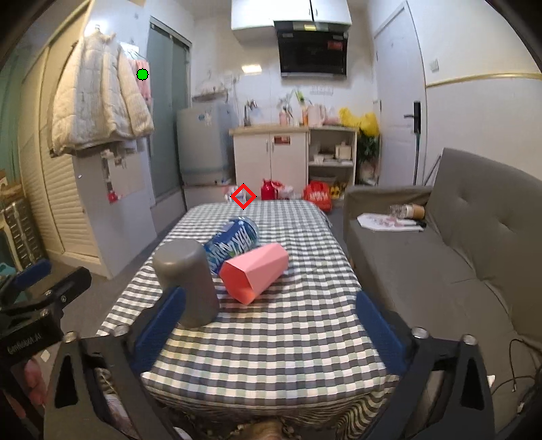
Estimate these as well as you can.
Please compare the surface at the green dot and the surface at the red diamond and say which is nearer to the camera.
surface at the green dot

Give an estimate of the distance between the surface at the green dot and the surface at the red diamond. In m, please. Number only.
1.434

